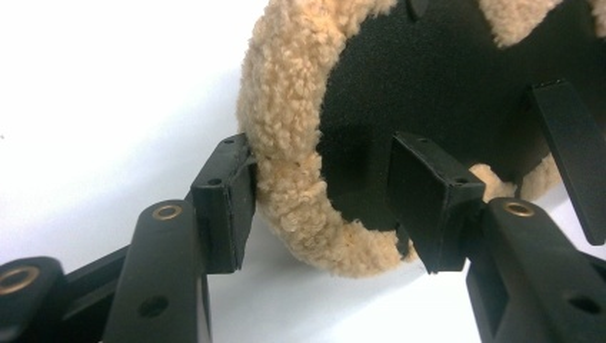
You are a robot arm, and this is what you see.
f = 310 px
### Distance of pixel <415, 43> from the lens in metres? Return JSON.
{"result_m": 0.105}

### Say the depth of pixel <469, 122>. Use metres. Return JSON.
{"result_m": 0.138}

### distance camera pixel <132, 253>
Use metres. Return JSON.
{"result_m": 0.061}

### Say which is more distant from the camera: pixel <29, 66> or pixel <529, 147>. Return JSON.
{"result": "pixel <529, 147>"}

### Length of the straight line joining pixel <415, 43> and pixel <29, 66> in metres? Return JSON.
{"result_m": 0.171}

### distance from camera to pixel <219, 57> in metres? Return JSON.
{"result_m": 0.185}

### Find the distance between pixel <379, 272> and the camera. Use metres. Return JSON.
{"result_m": 0.123}

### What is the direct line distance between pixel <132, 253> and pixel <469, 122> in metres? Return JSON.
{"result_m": 0.138}

